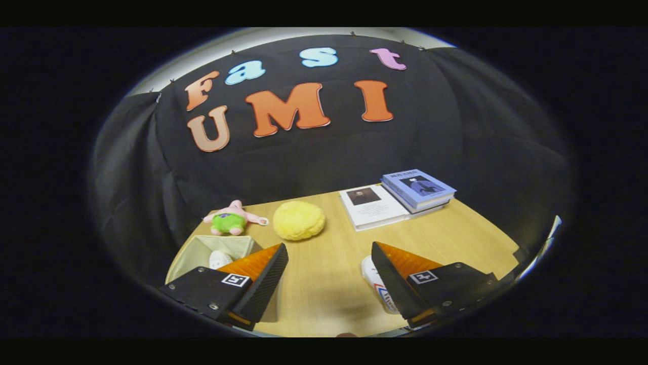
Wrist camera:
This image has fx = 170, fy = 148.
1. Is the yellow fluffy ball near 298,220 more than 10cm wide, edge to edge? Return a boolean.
true
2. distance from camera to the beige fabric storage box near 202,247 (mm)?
approx. 303mm
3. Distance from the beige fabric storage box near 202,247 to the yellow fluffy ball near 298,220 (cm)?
approx. 28.7cm
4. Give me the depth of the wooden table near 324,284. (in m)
approx. 0.323m
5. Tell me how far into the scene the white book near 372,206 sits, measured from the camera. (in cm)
approx. 58.2cm
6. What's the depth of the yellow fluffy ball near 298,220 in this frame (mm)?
approx. 451mm
